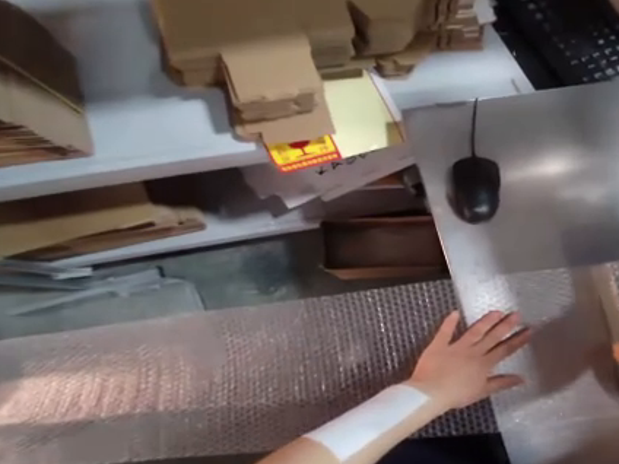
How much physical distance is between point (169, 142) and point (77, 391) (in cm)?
50.2

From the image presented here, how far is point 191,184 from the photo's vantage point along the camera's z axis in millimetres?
1337

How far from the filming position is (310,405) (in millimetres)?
589

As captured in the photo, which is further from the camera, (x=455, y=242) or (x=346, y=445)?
(x=455, y=242)

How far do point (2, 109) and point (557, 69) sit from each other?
69.6 cm

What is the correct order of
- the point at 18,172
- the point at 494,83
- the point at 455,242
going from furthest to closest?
the point at 18,172
the point at 494,83
the point at 455,242

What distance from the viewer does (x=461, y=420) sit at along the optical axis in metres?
0.503

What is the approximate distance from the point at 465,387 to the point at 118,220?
0.813 metres

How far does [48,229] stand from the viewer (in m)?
1.058

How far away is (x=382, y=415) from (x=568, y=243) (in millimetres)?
358

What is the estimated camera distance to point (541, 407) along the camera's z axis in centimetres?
49.0

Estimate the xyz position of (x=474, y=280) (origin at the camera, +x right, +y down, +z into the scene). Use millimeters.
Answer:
(206, 80, 547)

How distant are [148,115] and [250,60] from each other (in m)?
0.236

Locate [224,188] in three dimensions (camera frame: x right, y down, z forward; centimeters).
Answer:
(-19.9, -13.9, 130.1)

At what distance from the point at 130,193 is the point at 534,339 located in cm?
83.2

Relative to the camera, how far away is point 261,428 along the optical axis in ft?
1.985

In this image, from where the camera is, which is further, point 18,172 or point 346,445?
point 18,172

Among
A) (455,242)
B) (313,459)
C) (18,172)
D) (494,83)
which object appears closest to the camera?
(313,459)

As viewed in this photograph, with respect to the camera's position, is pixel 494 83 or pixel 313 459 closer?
pixel 313 459

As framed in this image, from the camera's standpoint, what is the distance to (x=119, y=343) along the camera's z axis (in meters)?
0.772

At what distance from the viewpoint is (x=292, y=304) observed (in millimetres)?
651

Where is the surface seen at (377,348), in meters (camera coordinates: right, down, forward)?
(0.085, 0.198, 0.574)

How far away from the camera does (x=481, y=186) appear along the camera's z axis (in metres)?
0.566
